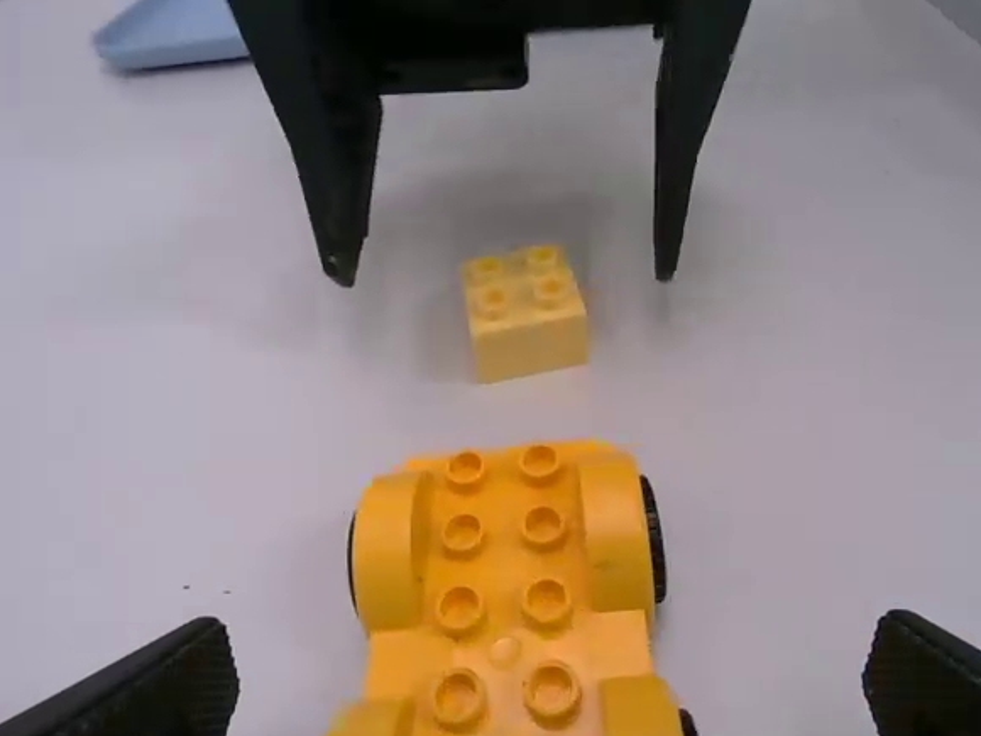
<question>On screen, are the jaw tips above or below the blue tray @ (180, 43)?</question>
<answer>below</answer>
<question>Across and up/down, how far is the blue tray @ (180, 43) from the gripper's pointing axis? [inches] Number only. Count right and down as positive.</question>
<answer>(-8.5, -3.9)</answer>
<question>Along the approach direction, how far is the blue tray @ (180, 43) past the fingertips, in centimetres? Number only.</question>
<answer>36.9</answer>
